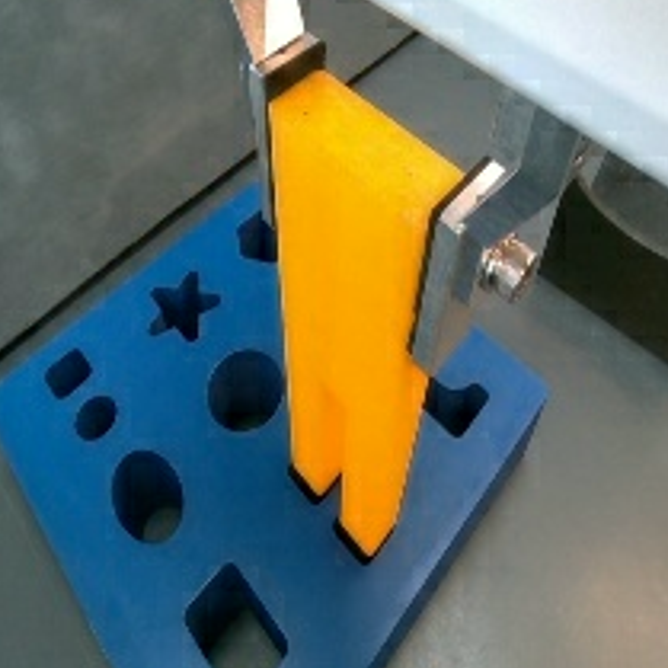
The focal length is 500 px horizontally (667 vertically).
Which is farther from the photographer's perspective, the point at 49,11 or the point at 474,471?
the point at 49,11

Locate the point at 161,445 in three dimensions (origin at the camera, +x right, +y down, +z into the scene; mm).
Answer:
(-91, 45, 262)

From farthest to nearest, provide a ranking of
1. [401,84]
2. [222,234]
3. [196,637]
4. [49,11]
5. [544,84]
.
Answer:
1. [401,84]
2. [49,11]
3. [222,234]
4. [196,637]
5. [544,84]

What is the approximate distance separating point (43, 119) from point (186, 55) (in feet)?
0.403

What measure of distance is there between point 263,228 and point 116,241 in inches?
4.82

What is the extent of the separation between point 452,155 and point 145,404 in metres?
0.326

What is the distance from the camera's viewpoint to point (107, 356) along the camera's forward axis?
293 millimetres

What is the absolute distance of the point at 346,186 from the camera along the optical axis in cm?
12.7

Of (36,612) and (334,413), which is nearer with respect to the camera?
(334,413)

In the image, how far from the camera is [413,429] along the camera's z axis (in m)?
0.182

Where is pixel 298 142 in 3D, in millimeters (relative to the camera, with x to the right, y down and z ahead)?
(-9, -38, 134)

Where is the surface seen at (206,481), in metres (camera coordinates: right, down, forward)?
(-0.065, 0.056, 0.251)

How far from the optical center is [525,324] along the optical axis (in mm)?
365

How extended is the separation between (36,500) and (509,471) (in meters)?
0.257

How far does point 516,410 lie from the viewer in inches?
10.62

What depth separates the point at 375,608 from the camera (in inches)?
8.64

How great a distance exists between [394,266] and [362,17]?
46.2 cm

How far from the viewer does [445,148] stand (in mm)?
474

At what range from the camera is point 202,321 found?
12.00 inches

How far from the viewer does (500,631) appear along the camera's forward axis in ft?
0.851

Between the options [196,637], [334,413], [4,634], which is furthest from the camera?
[4,634]

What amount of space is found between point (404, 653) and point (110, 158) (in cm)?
34.1

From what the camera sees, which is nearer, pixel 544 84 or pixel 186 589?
pixel 544 84
